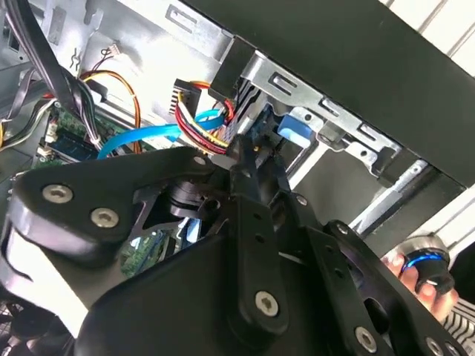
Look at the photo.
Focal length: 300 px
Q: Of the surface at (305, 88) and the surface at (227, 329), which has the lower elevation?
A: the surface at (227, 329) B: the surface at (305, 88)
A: B
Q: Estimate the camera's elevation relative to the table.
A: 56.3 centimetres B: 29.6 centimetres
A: B
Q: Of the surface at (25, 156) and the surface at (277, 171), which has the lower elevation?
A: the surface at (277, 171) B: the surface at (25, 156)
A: B
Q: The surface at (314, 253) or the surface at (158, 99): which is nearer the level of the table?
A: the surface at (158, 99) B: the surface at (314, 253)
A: A
